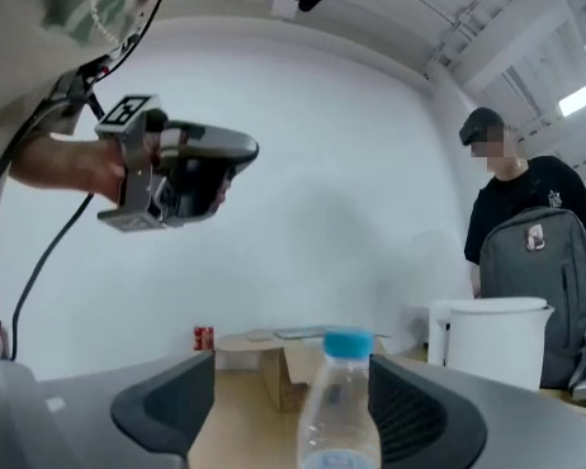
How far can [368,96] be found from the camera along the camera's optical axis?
0.955 meters

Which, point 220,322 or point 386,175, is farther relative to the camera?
point 386,175

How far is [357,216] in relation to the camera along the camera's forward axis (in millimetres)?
710

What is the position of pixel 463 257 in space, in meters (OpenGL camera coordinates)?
(0.895, -0.091, -0.811)

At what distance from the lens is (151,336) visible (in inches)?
17.11

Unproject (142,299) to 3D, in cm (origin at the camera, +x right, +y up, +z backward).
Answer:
(-45.5, -18.3, -46.3)

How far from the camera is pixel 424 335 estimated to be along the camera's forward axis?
64.5 centimetres

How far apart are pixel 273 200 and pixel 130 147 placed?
1.645 feet

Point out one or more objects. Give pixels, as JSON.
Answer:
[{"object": "bottle", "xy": [336, 451]}]

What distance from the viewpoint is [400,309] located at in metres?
0.648

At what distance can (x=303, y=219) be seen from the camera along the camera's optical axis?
0.655 metres

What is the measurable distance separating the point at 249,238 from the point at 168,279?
0.281 meters

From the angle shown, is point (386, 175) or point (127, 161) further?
point (386, 175)

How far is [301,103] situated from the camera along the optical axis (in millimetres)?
815

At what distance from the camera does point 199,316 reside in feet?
1.615

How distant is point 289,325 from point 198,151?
0.523m

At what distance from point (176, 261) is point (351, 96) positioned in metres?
1.122

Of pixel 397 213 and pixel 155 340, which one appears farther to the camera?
pixel 397 213
